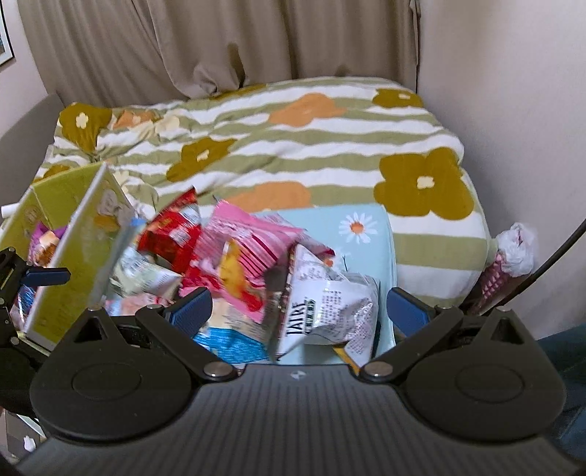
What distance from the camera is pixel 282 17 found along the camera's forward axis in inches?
39.93

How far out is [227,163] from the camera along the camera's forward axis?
0.780 m

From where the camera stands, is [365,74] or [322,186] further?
[365,74]

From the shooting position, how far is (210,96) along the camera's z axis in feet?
3.765

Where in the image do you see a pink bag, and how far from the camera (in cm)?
(249,242), 25.1 cm

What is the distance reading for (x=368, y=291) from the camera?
0.794ft

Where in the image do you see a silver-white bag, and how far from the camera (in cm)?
(330, 308), 21.8 cm

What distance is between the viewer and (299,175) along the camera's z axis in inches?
29.30

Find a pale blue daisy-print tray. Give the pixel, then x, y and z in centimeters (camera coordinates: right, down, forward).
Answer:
(366, 220), at (9.7, -1.1, 37.5)

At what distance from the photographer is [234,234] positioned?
0.836 ft

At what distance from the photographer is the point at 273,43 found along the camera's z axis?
1.101 meters

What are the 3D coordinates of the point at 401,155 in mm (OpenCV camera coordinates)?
(300, -209, 726)

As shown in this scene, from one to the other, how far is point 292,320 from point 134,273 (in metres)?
0.199

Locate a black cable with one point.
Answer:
(560, 249)

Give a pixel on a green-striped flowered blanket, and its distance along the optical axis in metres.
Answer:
(293, 147), 0.819 metres

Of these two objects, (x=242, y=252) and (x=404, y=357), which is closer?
(x=404, y=357)

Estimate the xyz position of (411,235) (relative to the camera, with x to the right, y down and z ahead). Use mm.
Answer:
(253, 18, 565)

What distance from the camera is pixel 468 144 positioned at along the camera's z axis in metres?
0.855

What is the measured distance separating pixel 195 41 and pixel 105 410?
144.0cm

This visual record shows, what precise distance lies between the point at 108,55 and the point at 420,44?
1654mm

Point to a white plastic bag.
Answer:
(509, 264)

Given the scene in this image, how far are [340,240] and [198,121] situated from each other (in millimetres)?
951

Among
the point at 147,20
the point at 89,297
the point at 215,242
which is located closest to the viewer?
the point at 215,242
